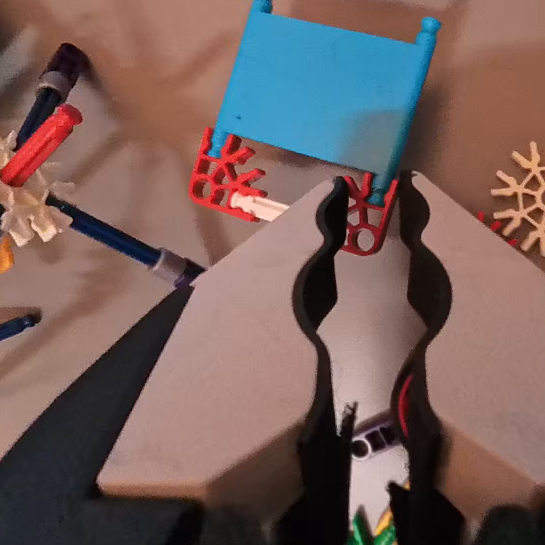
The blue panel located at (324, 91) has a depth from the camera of 15 cm.
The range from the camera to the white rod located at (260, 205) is 16 cm.
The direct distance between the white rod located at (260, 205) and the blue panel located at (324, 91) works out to 4 cm.
